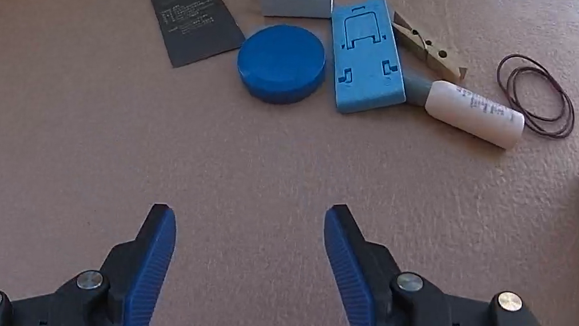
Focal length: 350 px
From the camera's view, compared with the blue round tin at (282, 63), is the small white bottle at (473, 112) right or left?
Right.

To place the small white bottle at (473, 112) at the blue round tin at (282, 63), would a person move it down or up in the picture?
Up.

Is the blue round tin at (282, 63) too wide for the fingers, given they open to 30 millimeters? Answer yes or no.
Yes.

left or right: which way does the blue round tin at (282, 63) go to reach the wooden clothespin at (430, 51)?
Right.

